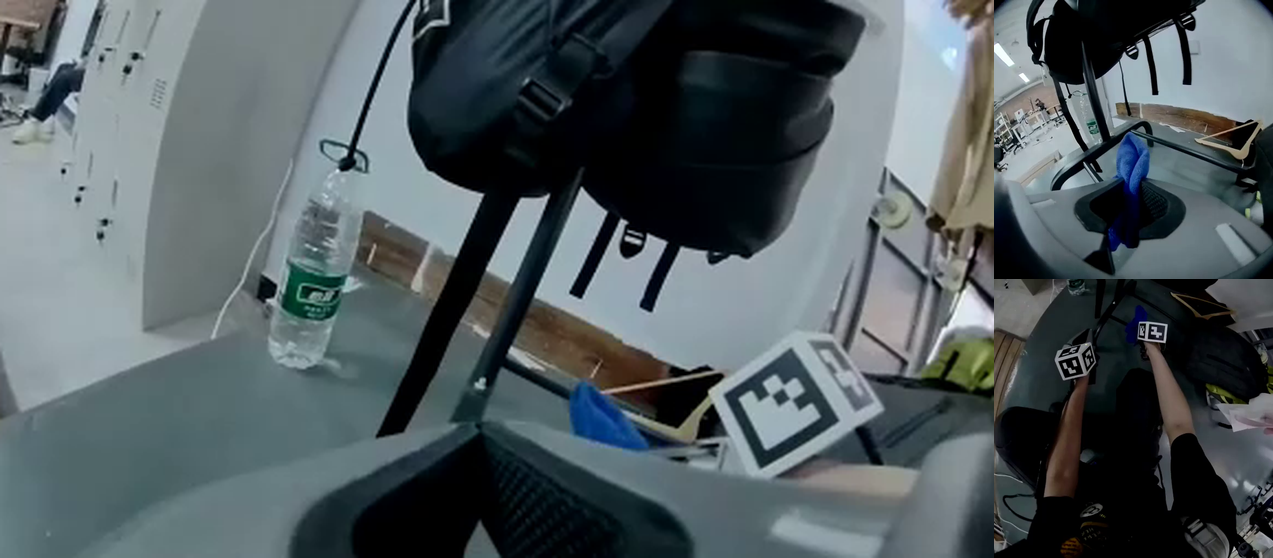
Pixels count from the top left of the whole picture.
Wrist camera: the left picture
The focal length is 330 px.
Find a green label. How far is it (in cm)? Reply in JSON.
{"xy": [313, 287], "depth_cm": 40.9}
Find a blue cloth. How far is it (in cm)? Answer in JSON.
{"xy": [606, 420], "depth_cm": 27.2}
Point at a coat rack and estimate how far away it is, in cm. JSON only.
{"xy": [531, 287], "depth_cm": 30.6}
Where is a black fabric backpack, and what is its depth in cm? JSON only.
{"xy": [549, 17], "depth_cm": 21.2}
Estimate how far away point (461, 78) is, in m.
0.24
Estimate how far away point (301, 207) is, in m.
0.94
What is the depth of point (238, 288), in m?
0.82
